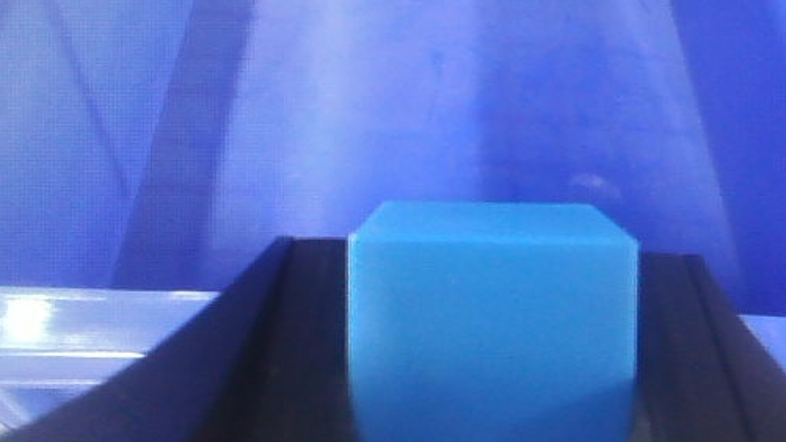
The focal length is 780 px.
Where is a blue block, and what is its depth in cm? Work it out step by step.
Location: (493, 311)
Endpoints: (350, 359), (634, 361)
Span in the image = √((634 − 350)² + (361 − 359)²) = 284 px
True span ≈ 3.3 cm
Distance = focal length × true span / span in the image = 780 × 3.3 / 284 = 9.1 cm
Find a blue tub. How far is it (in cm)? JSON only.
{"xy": [287, 13], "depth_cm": 47.4}
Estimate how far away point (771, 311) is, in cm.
38.0
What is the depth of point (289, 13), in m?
0.474
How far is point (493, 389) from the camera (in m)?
0.091
